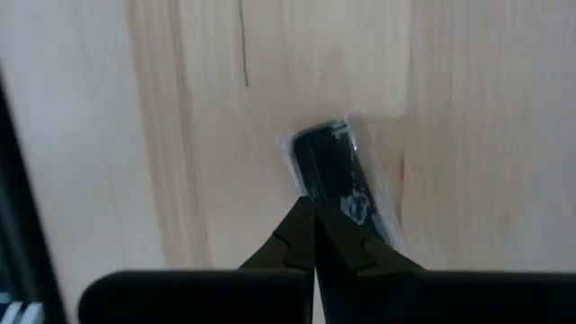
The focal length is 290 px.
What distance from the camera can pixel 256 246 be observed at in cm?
14.3

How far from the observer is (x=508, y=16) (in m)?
0.109

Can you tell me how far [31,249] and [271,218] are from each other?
5.32 inches

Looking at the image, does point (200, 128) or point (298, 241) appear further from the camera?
point (200, 128)

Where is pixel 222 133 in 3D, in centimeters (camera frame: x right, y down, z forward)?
(-2.9, -1.2, 13.1)

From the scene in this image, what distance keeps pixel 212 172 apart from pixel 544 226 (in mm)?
149

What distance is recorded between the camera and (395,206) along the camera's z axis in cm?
13.1

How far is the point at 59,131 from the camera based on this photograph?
0.140 meters

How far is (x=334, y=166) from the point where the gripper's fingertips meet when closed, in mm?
26

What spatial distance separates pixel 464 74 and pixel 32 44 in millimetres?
187

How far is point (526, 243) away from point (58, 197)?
0.742 feet

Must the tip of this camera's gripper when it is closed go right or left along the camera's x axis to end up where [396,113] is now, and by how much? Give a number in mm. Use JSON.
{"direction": "right", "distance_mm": 35}

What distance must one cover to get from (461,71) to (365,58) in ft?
0.124

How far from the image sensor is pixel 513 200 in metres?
0.125

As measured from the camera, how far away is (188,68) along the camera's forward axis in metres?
0.126

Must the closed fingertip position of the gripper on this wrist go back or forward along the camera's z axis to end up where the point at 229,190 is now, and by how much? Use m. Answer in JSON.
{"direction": "forward", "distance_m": 0.028}

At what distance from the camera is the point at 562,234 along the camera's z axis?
126 mm

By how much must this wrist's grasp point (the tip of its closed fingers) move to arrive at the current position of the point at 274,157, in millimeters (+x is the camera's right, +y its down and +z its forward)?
(-16, -20, 22)

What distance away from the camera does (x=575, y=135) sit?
0.116m

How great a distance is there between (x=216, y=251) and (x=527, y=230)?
14.4 centimetres

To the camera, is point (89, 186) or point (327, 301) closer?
point (327, 301)

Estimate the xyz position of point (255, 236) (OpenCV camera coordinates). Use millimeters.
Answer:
(-15, 37, 142)

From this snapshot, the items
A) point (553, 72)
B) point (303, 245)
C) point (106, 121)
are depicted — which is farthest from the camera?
point (106, 121)

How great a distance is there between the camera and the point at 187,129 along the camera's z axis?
13.3cm

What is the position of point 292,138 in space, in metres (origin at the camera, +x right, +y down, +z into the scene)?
(0.003, -0.010, 0.128)

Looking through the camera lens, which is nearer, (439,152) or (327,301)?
(327,301)

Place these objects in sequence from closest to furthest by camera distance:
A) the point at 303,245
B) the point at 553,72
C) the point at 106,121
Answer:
the point at 303,245 < the point at 553,72 < the point at 106,121
